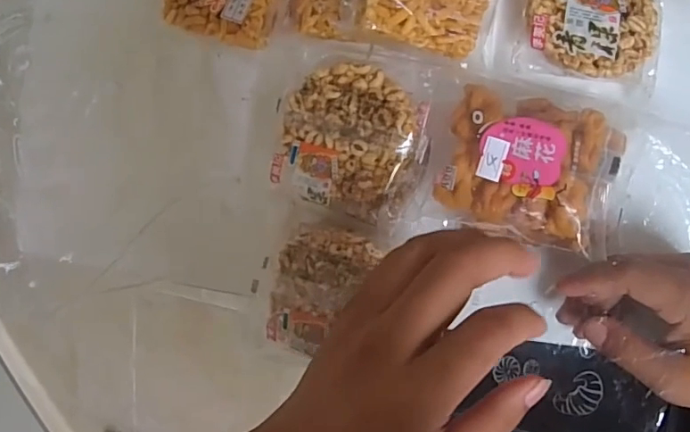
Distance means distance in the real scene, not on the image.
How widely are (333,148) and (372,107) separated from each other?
3.1cm

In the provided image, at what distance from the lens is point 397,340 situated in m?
0.201

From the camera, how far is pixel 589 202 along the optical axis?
0.269m

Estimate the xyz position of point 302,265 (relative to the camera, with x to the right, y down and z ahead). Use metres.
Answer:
(-0.024, 0.028, 0.308)

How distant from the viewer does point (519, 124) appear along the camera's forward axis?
0.268 metres

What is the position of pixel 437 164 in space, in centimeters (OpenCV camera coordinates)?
(5.0, -2.8, 29.7)

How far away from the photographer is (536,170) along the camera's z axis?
26.5 centimetres

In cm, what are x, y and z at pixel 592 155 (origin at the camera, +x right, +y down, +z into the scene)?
(13.0, -3.3, 26.7)

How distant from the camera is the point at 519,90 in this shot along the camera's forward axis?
0.978ft

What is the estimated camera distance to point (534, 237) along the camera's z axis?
0.932 ft

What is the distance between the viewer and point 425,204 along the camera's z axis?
0.297 m

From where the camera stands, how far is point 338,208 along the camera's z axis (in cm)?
30.7

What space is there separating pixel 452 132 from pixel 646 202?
12.9 cm

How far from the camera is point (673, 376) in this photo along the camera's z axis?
0.792 ft
